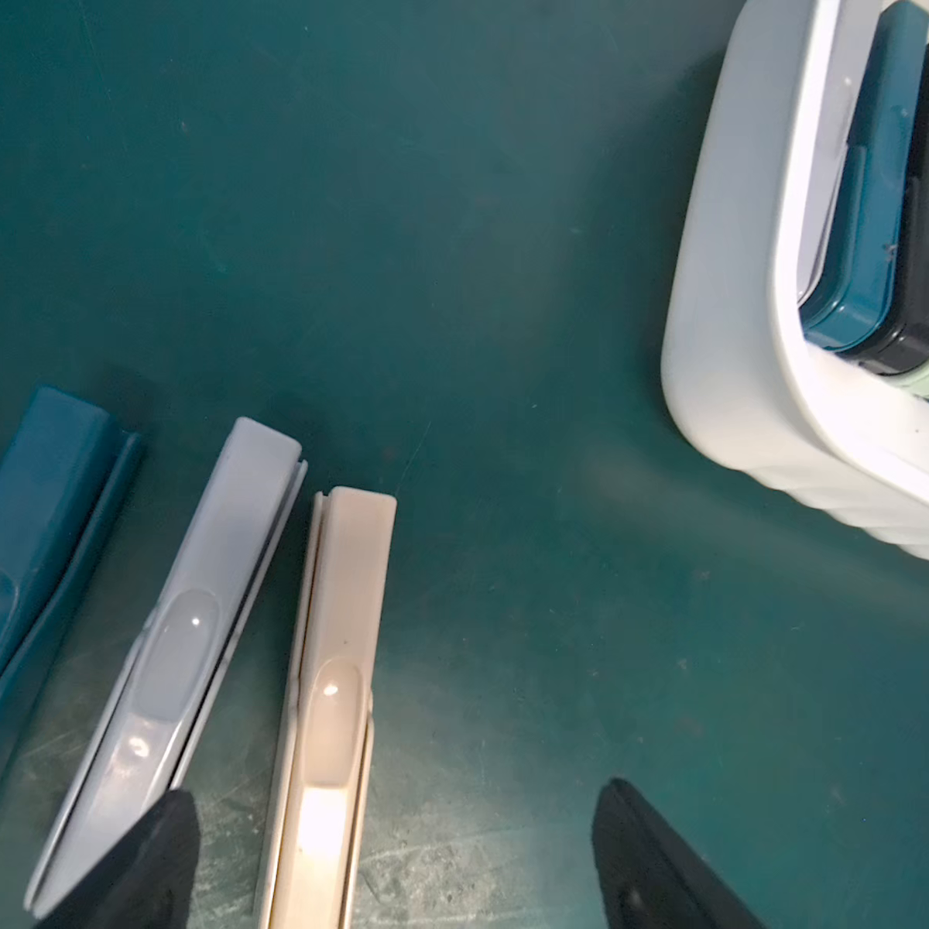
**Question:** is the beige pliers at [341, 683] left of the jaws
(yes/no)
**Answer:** yes

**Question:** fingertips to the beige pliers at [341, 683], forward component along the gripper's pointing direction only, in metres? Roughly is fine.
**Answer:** 0.05 m

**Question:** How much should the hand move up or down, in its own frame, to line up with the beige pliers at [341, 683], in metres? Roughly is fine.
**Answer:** 0.03 m down

